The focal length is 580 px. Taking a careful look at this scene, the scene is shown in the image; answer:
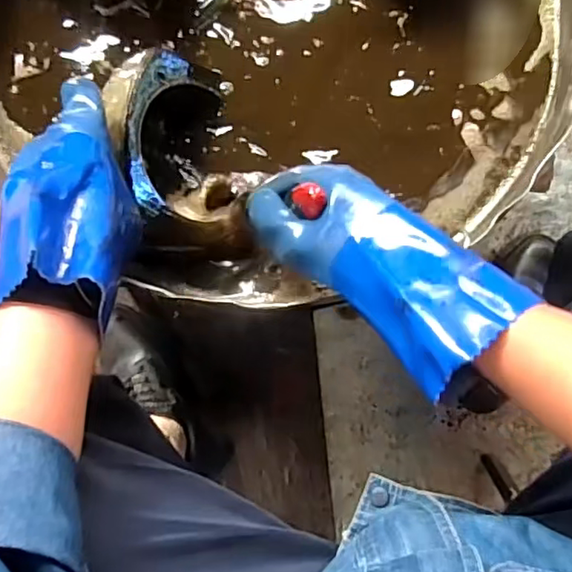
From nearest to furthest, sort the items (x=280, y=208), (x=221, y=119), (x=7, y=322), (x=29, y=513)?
1. (x=29, y=513)
2. (x=7, y=322)
3. (x=280, y=208)
4. (x=221, y=119)

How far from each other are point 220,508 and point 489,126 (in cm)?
42.0

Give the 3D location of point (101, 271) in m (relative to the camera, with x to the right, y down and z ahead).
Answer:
(-0.108, -0.010, 0.366)

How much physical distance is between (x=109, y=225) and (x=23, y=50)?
27.4cm

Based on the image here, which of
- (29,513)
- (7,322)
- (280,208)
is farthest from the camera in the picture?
(280,208)

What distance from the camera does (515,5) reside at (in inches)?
21.76

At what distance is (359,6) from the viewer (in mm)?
559

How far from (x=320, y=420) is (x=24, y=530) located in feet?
1.908

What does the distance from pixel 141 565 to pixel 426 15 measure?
20.88 inches

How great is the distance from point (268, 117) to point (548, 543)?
0.421m

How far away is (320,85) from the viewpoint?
1.826 ft

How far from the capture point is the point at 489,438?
842mm

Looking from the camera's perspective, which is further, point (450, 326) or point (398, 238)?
point (398, 238)

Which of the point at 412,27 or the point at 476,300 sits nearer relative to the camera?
the point at 476,300

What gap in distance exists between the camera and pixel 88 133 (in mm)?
424

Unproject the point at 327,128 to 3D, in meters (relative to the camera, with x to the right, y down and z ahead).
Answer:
(0.043, -0.152, 0.554)

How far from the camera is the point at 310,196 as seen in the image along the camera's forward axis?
39.6cm

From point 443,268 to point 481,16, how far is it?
0.342m

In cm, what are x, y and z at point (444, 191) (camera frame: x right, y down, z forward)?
(15.7, -9.4, 55.1)

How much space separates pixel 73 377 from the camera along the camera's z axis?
14.53 inches

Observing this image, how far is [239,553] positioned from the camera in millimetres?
434

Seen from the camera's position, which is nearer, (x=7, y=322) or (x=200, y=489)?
(x=7, y=322)

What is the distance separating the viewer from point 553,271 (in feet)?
2.170
